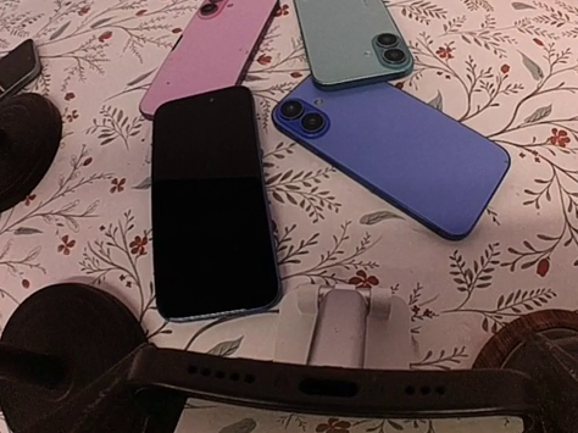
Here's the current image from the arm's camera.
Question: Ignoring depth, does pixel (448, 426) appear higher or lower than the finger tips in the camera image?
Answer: lower

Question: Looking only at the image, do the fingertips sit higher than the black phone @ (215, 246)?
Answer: no

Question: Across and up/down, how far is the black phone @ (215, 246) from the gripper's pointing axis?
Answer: left: 0.067 meters, down: 0.050 meters

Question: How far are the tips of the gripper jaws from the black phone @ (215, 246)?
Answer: 0.141 meters

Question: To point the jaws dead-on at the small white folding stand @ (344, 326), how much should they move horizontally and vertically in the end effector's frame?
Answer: right: 0.002 meters, down: 0.044 meters

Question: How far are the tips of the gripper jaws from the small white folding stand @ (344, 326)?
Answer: 0.070 meters

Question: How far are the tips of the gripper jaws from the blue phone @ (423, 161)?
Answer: 0.165 meters

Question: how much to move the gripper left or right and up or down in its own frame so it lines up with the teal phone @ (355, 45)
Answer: right: 0.013 meters, up: 0.036 meters

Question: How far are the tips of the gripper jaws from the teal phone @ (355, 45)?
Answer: 0.234 meters

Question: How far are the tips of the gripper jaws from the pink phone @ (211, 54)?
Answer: 0.264 meters

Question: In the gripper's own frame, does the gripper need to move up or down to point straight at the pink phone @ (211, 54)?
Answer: up

